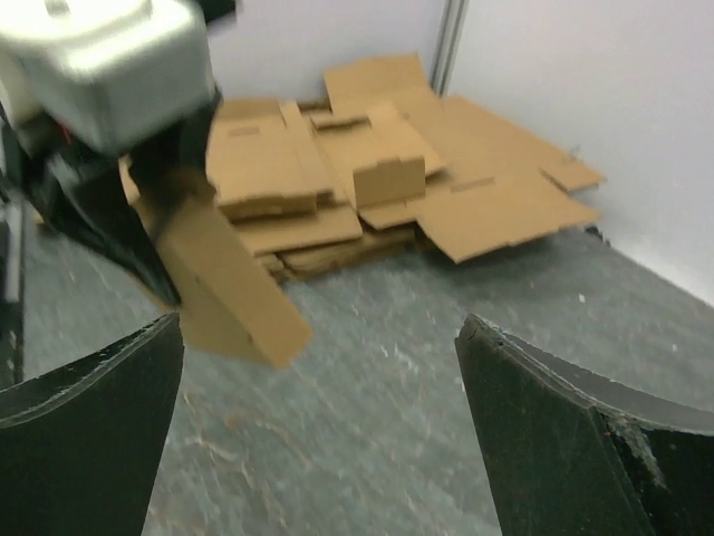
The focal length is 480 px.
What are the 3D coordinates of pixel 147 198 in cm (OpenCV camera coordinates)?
(-9.7, -3.2, 21.6)

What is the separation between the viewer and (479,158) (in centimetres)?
65.5

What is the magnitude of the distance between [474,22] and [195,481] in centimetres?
84.6

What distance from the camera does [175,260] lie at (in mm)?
212

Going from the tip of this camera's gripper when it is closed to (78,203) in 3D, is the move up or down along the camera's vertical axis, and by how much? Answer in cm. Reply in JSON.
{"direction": "up", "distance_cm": 4.1}

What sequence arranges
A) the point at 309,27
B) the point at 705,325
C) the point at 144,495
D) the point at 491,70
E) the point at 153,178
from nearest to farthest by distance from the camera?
the point at 144,495 < the point at 153,178 < the point at 705,325 < the point at 309,27 < the point at 491,70

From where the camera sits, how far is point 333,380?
402 mm

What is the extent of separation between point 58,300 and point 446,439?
1.201ft

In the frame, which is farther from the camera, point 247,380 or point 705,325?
point 705,325

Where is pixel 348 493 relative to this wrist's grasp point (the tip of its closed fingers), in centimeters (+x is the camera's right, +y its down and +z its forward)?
(0.6, 13.3, 17.2)

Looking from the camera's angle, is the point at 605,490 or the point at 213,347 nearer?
the point at 605,490

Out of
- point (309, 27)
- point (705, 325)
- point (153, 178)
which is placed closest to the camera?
point (153, 178)

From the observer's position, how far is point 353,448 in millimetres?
351

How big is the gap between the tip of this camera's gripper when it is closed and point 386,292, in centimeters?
37.0

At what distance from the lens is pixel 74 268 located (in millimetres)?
473

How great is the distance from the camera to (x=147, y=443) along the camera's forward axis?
0.12m

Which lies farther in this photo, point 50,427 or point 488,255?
point 488,255

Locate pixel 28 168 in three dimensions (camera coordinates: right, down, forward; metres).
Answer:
(-0.136, -0.042, 0.190)

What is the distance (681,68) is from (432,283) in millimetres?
400

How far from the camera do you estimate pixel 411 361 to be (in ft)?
1.43

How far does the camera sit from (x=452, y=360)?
0.44m

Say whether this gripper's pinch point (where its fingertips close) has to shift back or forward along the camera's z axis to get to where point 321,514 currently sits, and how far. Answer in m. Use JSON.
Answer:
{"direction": "forward", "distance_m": 0.157}

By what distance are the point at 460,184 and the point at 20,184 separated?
0.49 metres

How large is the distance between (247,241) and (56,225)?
28.9 cm

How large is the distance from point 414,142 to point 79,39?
1.953ft

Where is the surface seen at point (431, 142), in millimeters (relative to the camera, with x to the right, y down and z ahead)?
(105, -180, 701)

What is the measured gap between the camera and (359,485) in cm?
32.7
